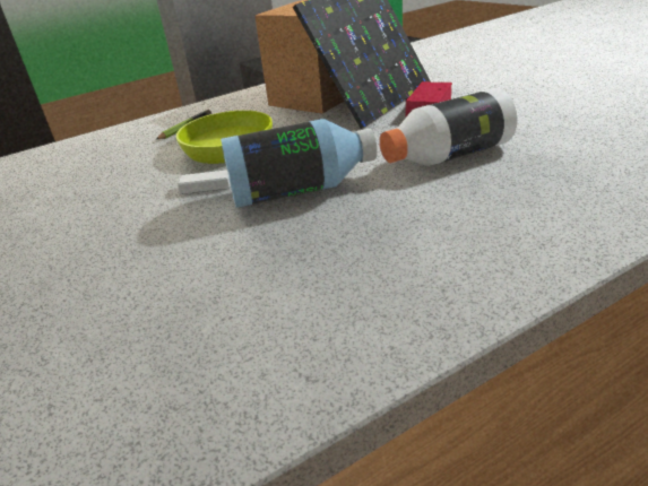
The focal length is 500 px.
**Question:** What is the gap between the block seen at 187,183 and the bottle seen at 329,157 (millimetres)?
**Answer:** 6

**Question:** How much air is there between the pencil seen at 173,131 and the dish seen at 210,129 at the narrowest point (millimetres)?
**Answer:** 41

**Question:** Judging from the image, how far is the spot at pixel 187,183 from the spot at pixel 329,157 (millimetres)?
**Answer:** 151

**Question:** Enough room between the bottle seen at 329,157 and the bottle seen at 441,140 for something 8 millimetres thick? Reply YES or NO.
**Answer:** YES

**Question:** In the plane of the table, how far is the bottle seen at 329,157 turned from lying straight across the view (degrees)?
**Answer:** 15

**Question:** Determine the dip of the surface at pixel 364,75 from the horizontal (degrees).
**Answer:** 58

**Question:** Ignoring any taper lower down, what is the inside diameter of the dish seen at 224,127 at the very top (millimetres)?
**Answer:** 109

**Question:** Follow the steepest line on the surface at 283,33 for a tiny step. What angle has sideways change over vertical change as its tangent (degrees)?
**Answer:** 0

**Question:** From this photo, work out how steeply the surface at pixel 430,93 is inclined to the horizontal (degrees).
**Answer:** 0

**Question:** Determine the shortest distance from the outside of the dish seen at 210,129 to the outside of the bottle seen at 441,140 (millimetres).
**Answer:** 138

